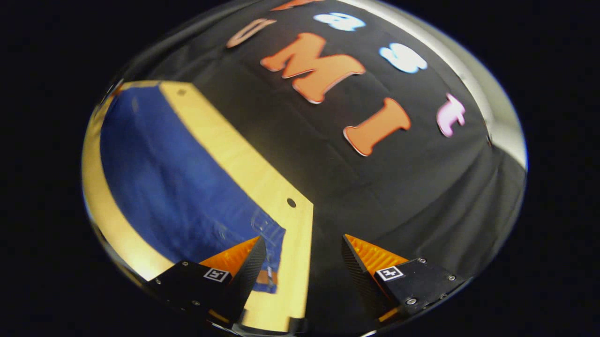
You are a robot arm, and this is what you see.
- the wall at <375, 196> distance from viewpoint (centimeters): 64.1
- less depth (pixel <196, 145> vs pixel <335, 158>): pixel <196, 145>
- nearest pick (pixel <249, 109>, pixel <269, 157>): pixel <249, 109>
- camera range to pixel <258, 262> (centimeters): 10.6
